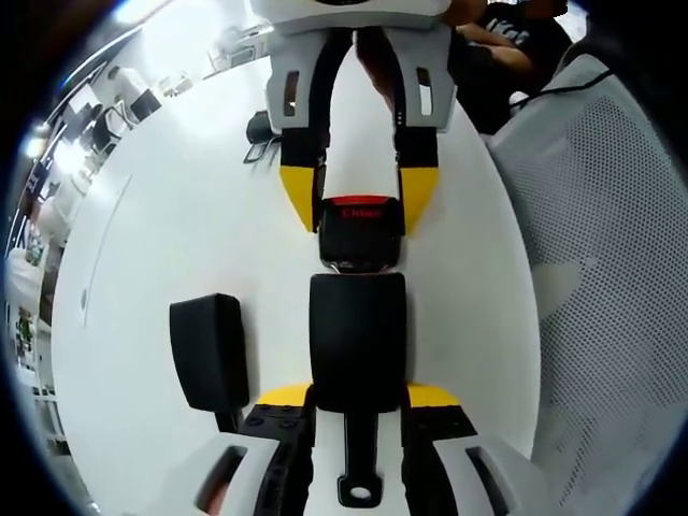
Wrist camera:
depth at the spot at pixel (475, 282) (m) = 0.14
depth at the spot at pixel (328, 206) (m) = 0.13
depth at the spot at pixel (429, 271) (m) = 0.14
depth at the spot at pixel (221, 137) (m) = 0.21
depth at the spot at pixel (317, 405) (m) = 0.10
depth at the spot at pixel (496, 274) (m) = 0.14
